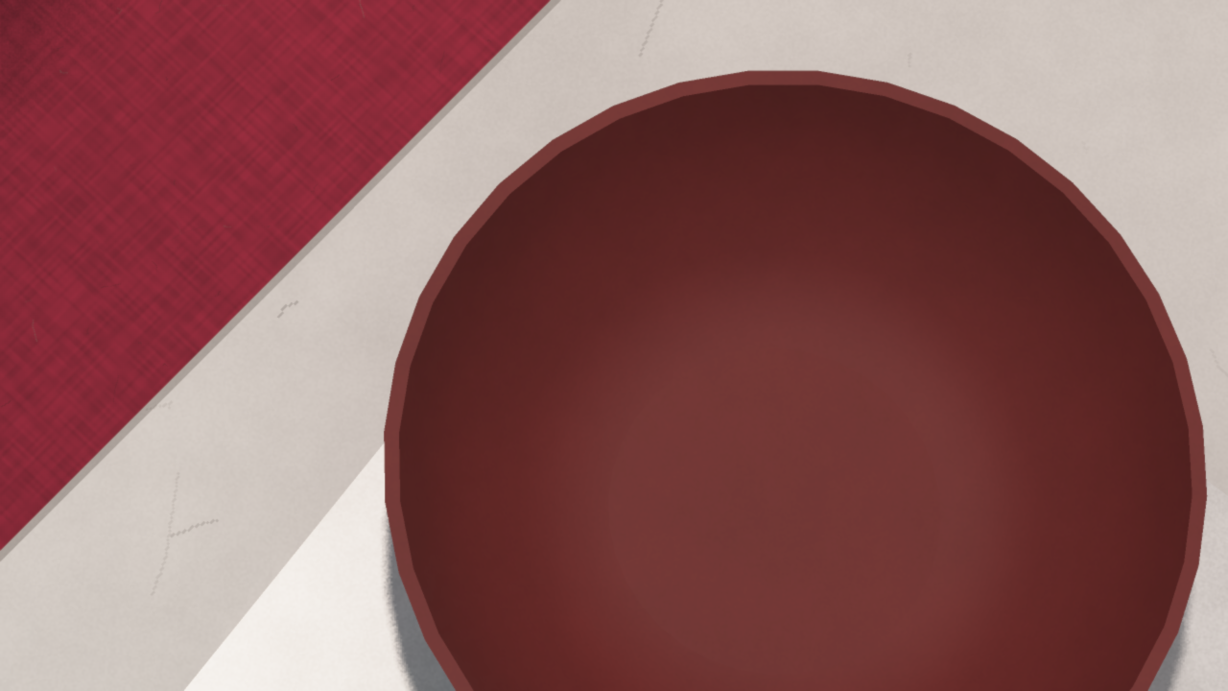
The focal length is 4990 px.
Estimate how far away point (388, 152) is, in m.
1.83
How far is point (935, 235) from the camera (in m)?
1.03
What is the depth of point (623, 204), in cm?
101.7
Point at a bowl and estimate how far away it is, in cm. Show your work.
Location: (792, 411)
Edges: (392, 381), (1192, 381)
Apparent span = 1192 - 392 = 800 px
Real span ≈ 15.9 cm
Distance = focal length × real span / apparent span = 4990 × 15.9 / 800 = 99.2 cm
